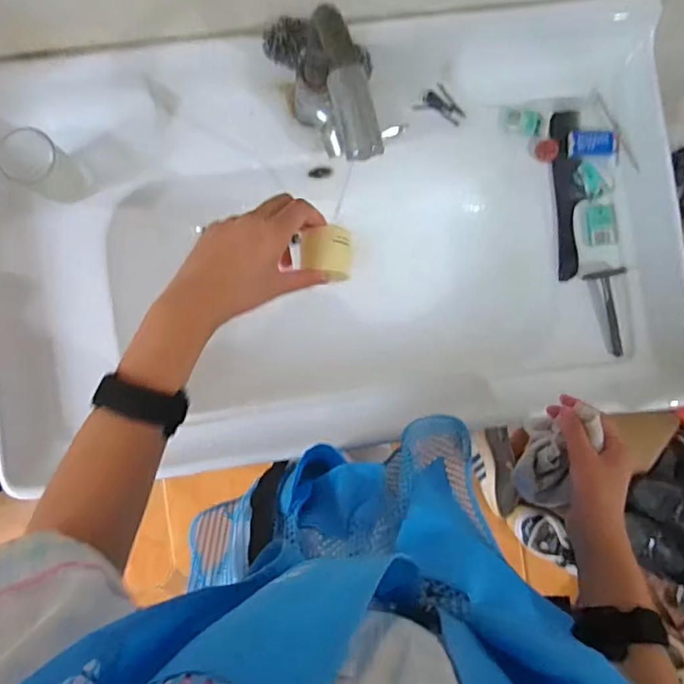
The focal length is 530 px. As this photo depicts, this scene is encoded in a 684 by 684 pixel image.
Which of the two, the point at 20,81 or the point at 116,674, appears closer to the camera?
the point at 116,674

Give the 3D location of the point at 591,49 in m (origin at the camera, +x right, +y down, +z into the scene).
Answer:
(0.288, -0.339, 0.614)

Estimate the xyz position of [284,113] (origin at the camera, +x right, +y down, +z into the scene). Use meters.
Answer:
(-0.069, -0.275, 0.625)

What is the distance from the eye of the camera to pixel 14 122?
558 mm

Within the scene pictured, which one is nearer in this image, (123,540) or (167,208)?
(123,540)

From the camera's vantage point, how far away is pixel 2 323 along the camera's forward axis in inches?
22.23

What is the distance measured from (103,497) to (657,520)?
121.8cm

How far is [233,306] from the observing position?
39.8 centimetres

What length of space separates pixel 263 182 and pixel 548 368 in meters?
0.421

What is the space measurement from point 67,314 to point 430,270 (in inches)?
17.86

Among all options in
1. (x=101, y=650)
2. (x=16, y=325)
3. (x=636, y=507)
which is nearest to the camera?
(x=101, y=650)

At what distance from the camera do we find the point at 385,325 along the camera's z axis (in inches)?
28.35

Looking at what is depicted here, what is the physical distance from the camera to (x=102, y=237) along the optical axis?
0.606 m

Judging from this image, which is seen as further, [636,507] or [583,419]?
[636,507]

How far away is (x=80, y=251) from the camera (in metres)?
0.599

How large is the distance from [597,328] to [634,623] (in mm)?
336

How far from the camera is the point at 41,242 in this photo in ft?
1.917

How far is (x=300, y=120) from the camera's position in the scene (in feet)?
2.075

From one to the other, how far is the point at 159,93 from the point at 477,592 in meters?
0.596

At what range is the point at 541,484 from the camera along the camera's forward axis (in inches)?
20.99

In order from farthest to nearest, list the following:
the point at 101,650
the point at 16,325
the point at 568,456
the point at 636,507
the point at 636,507, the point at 16,325, the point at 568,456, the point at 101,650

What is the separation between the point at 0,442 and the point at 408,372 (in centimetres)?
48.8

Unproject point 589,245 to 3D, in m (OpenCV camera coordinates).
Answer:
(0.298, -0.117, 0.645)
